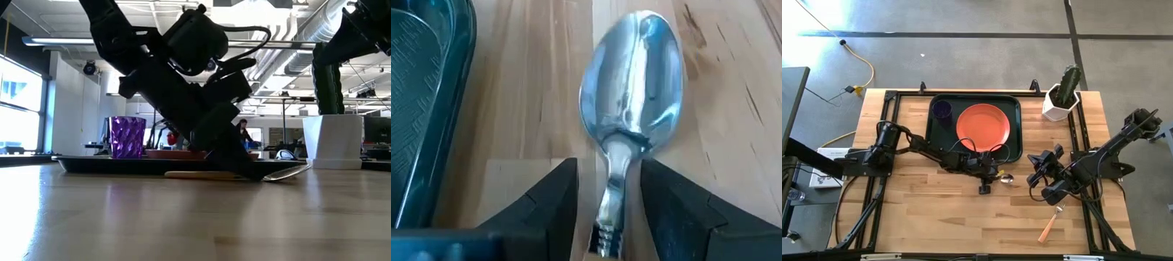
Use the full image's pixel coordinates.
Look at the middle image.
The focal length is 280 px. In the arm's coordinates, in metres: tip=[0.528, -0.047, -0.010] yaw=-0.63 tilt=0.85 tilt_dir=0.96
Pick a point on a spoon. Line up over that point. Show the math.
Spoon: pixel (630, 104)
Going straight down, the gripper lands at: (612, 172)
Error right in the picture ≈ 0.006 m
Error up in the picture ≈ 0.018 m
Picture right, in the arm's axes = (cos(yaw), sin(yaw)) = (cos(-0.63), sin(-0.63)) = (0.808, -0.589)
Picture up, in the arm's axes = (-sin(yaw), cos(yaw)) = (0.589, 0.808)
Move = error right * picture right + error up * picture up = 0.006 * (0.808, -0.589) + 0.018 * (0.589, 0.808) = (0.015, 0.011) m
Goal = tip + move = (0.528, -0.047) + (0.015, 0.011) = (0.543, -0.036) m
Distance to move = sqrt(0.015^2 + 0.011^2) = 0.019 m
Lined up to begin with (within 0.02 m)? 0.019 < 0.02, so yes
